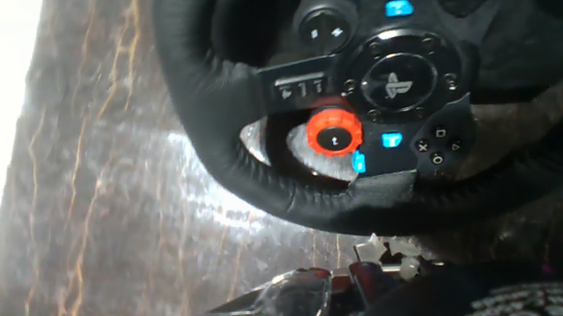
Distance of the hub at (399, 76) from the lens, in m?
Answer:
0.257
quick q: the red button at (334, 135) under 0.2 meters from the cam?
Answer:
No
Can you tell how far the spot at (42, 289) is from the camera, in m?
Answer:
0.455
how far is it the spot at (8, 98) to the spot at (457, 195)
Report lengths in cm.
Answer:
41.4
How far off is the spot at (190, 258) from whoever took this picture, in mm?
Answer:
441
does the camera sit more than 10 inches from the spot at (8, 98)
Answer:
Yes
